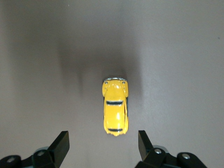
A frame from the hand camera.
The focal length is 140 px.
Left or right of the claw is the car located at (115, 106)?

right

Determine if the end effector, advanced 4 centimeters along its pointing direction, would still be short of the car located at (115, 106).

yep

